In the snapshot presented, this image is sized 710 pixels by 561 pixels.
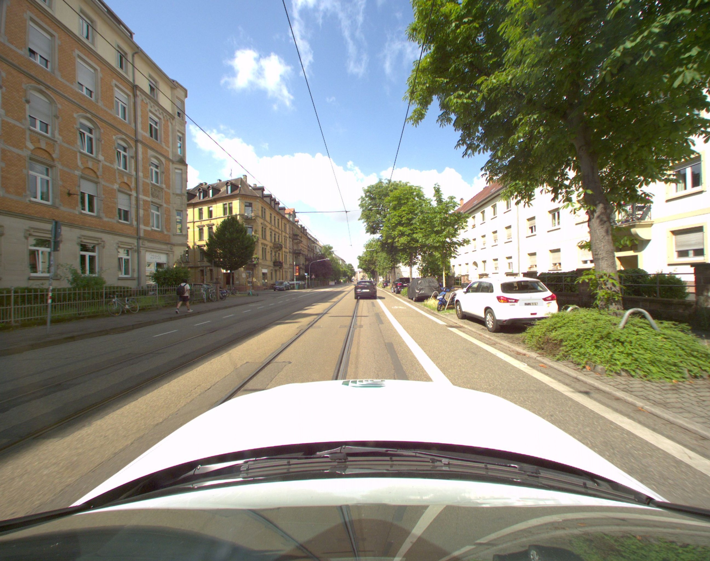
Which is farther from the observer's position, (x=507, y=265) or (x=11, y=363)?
(x=507, y=265)

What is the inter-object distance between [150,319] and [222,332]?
5.71 metres

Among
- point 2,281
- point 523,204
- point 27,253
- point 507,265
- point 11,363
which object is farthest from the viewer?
point 507,265

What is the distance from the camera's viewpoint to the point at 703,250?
37.0ft

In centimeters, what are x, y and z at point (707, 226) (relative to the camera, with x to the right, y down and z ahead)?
(1459, -215, 1116)

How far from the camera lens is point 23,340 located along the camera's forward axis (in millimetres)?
7372

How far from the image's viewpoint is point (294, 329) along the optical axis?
28.2 feet

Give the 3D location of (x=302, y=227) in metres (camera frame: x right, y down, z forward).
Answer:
(-16.95, -15.11, 78.62)

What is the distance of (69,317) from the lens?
10421 mm

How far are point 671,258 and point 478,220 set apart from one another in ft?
70.9

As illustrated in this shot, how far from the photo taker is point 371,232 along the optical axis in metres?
36.1

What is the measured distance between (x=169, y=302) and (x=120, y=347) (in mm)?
10715

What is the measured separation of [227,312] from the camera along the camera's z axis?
46.0ft

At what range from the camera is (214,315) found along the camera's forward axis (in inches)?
517

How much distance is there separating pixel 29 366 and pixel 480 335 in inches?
407

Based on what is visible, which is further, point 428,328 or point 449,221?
point 449,221

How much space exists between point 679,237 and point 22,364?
23017 millimetres

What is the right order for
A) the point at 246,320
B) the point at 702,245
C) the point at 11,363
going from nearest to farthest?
the point at 11,363, the point at 246,320, the point at 702,245

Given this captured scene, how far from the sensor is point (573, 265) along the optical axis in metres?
18.4

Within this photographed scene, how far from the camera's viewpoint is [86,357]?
5.79 m

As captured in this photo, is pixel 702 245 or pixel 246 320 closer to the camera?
pixel 246 320

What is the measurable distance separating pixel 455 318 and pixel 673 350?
6489 mm

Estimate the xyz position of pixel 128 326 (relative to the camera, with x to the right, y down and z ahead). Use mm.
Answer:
(-8727, 1762, 9993)
